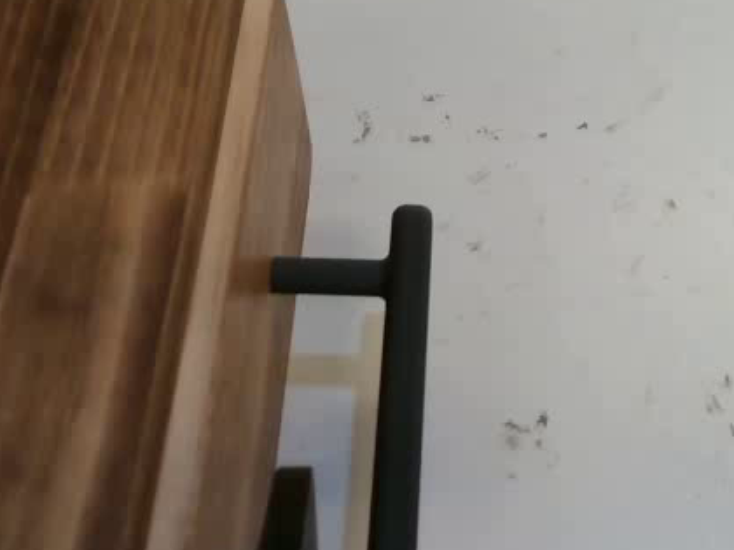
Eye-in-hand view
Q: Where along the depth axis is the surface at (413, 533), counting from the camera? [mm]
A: 326 mm
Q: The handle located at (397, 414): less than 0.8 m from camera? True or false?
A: True
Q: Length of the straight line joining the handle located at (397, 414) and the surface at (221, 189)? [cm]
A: 9.1 cm
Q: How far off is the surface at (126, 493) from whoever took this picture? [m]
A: 0.257 m
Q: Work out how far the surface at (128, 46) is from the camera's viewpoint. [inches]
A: 13.1 in
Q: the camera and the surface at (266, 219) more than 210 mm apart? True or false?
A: True
